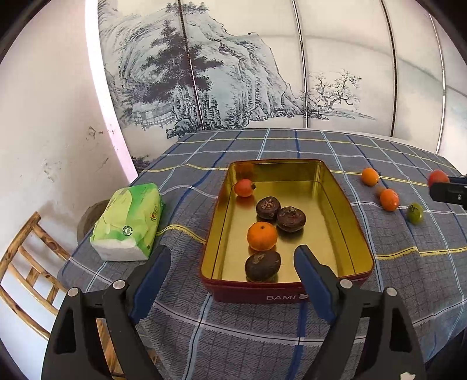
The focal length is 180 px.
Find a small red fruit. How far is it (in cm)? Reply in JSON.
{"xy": [244, 187], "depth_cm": 30.4}
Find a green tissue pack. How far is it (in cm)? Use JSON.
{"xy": [128, 222], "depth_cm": 22.8}
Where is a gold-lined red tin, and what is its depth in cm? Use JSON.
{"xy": [349, 216], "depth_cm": 19.6}
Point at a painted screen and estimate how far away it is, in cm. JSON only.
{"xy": [233, 72], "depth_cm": 64.0}
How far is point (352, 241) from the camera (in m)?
0.182
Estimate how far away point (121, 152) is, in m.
0.922
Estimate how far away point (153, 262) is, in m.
0.084
